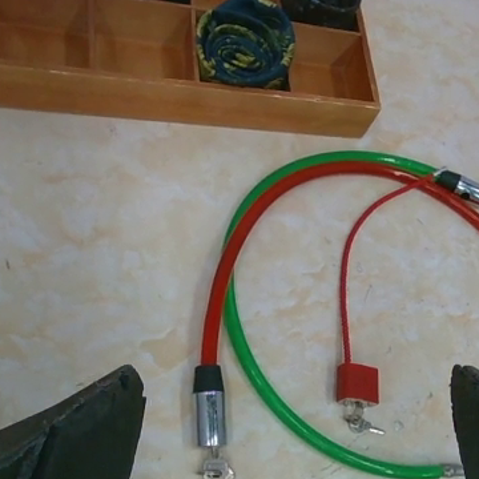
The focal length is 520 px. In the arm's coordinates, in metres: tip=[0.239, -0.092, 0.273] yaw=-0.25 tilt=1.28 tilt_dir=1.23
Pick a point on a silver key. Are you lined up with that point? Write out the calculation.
Silver key: at (218, 473)
Where the gripper would land if it went straight down: (202, 469)
Error right in the picture ≈ 0.012 m
Error up in the picture ≈ -0.001 m
Picture right, in the arm's axes = (cos(yaw), sin(yaw)) = (cos(-0.25), sin(-0.25)) = (0.969, -0.247)
Picture up, in the arm's axes = (-sin(yaw), cos(yaw)) = (0.247, 0.969)
Move = error right · picture right + error up · picture up = 0.012 · (0.969, -0.247) + (-0.001) · (0.247, 0.969) = (0.011, -0.004) m
Target = tip + move = (0.239, -0.092) + (0.011, -0.004) = (0.250, -0.096) m
Length of the move = √(0.011² + (-0.004)²) = 0.012 m
Lined up (within 0.02 m)? 0.012 < 0.02, so yes
